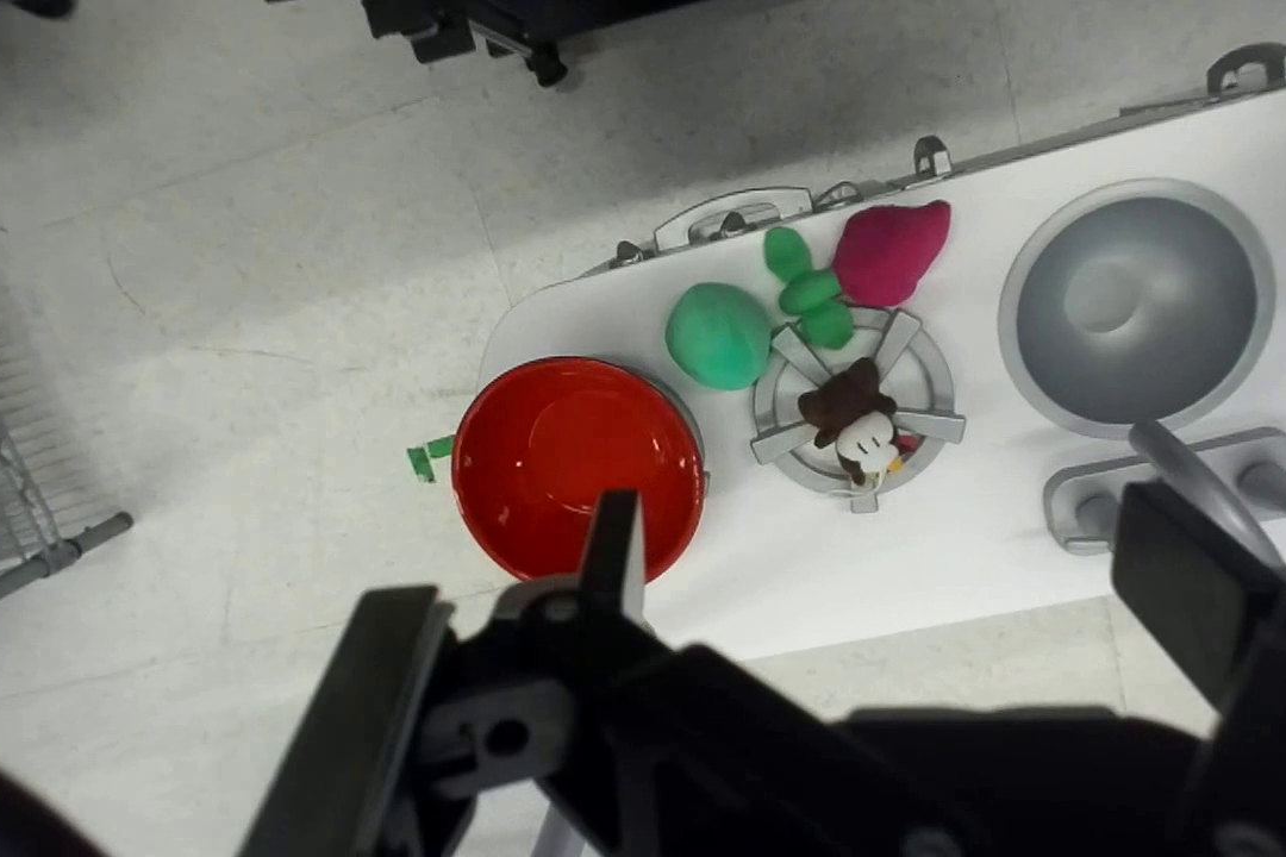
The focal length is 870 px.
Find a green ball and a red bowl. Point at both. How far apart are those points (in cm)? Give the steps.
Green ball: at (719, 336), depth ≈ 52.9 cm
Red bowl: at (560, 454), depth ≈ 59.9 cm
Difference in the image plane ≈ 13.2 cm
Depth difference = 59.9 − 52.9 = 7.0 cm
Total distance = √(difference in the image plane² + depth difference²) = √(13.2² + 7.0²) = 14.9 cm
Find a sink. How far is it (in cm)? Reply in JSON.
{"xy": [1137, 310], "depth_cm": 56.7}
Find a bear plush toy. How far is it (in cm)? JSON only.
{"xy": [847, 398], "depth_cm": 55.7}
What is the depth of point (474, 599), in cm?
120.3
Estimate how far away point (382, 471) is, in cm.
117.1
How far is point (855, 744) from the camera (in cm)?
8.2
